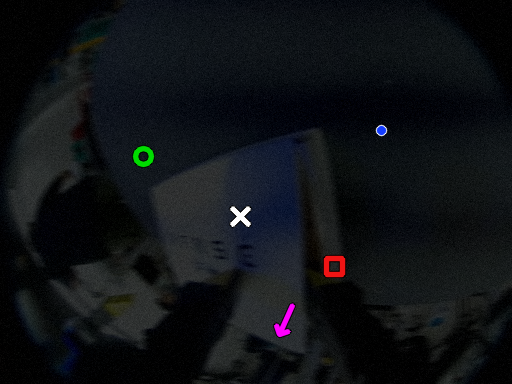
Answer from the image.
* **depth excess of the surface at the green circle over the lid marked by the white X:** 122 millimeters
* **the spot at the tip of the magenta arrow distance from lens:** 107 millimeters
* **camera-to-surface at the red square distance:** 121 millimeters
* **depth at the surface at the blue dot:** 78 millimeters
